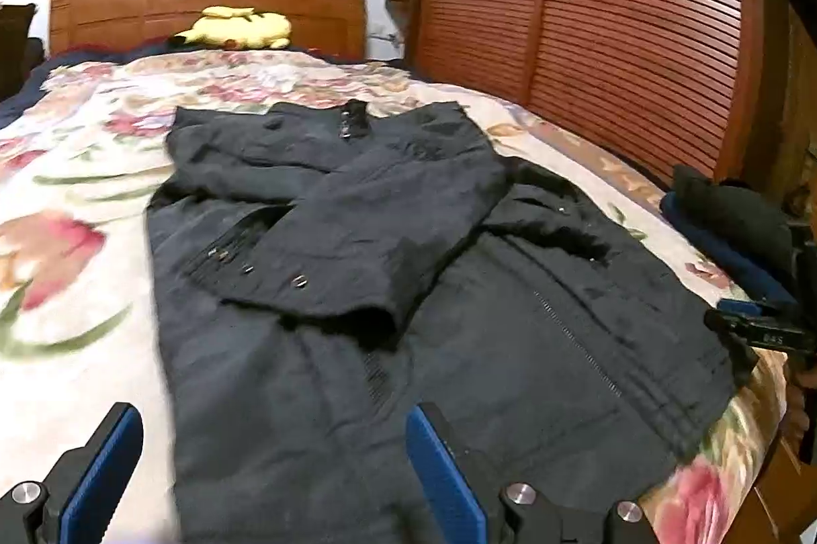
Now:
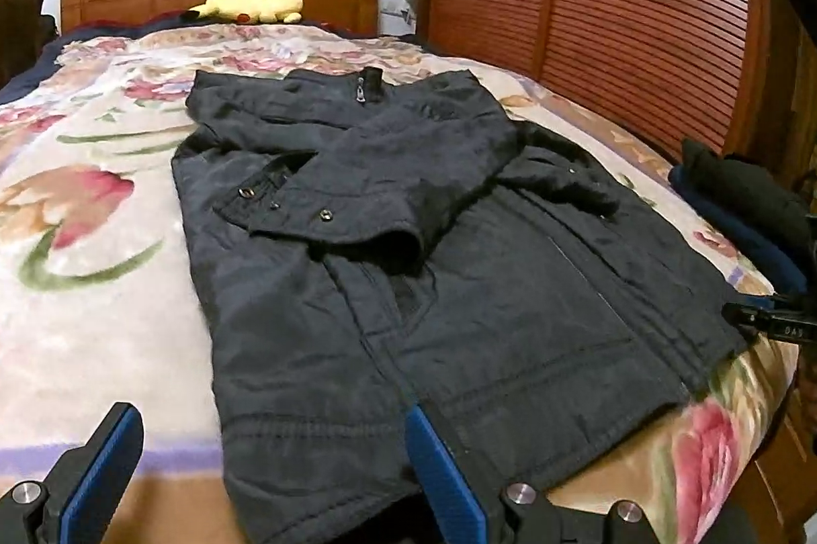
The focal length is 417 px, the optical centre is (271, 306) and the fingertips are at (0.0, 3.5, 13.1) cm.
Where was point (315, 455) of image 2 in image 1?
out of view
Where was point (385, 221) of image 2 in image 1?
[358, 295]
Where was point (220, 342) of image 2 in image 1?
[180, 439]
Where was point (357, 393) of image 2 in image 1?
[320, 500]
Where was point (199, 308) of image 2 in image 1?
[164, 390]
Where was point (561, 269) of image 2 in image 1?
[547, 332]
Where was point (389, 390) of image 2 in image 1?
[355, 492]
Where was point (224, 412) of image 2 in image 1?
[182, 523]
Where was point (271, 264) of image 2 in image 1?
[239, 340]
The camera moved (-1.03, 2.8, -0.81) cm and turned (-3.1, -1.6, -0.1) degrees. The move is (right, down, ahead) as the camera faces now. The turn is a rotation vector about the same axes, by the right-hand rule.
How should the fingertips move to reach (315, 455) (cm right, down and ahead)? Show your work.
In image 1: out of view, so can't triangulate
Depth by eye ≈ 12.2 cm
Right of the camera ≈ 1.4 cm
Down from the camera ≈ 4.6 cm
Offset = (right, down, depth) − fingertips = (1.4, 4.6, 12.2) − (0.0, 3.5, 13.1) = (1.4, 1.1, -0.9) cm
Is that point where the fingertips would close? yes
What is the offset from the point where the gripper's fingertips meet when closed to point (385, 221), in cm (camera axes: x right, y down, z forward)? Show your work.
In image 1: (358, 295)
Lens distortion: too large to triangulate
Depth by eye ≈ 22.5 cm
Right of the camera ≈ 6.4 cm
Down from the camera ≈ -4.8 cm
Offset = (right, down, depth) − fingertips = (6.4, -4.8, 22.5) − (0.0, 3.5, 13.1) = (6.4, -8.3, 9.4) cm
Is that point where the fingertips would close? no
